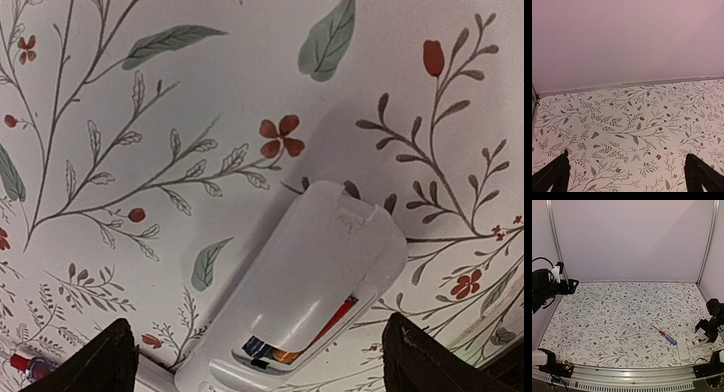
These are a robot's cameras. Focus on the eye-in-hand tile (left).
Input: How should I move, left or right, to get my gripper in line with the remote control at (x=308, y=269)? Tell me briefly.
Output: Relative to the end effector, the remote control at (x=308, y=269) falls on the right.
